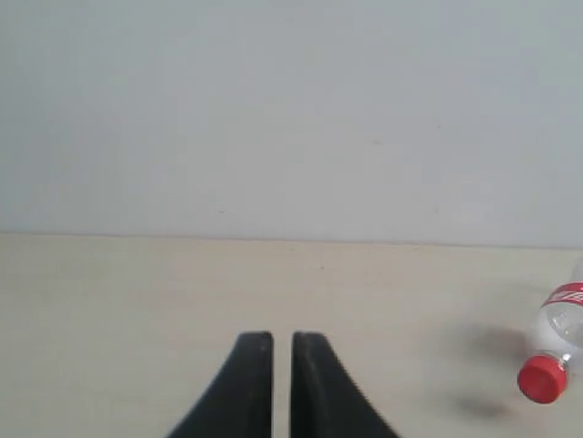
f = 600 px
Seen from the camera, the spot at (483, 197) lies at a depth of 0.687 m.
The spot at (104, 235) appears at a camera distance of 0.701 m.
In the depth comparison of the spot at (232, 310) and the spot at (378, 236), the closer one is the spot at (232, 310).
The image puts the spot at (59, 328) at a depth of 0.525 m.
